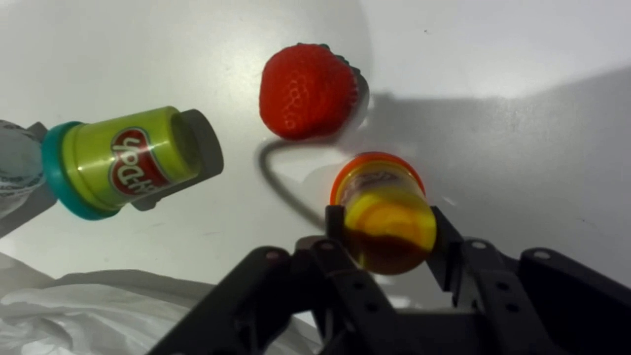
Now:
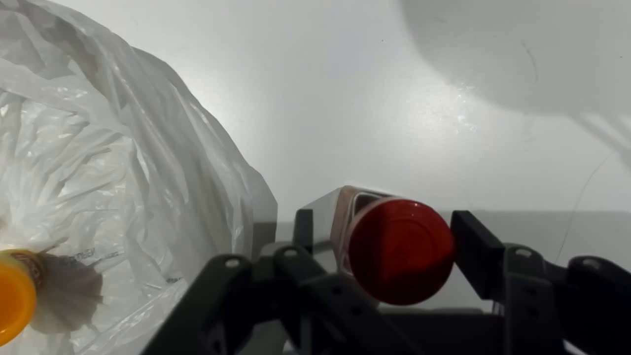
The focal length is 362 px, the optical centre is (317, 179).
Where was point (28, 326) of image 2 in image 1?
out of view
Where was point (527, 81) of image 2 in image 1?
out of view
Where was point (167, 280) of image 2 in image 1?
out of view
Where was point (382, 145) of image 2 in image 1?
out of view
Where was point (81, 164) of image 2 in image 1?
out of view
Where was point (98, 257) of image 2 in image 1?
out of view
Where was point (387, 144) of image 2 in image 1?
out of view
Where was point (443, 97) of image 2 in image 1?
out of view
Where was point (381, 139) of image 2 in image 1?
out of view
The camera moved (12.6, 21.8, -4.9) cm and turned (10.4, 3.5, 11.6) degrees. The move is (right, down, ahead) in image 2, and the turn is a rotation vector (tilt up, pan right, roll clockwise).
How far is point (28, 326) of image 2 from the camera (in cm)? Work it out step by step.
Match in image 1: out of view, so can't triangulate
Depth by eye ≈ 24.8 cm
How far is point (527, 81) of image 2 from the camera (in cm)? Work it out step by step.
Match in image 1: out of view, so can't triangulate
Depth by eye ≈ 25.4 cm
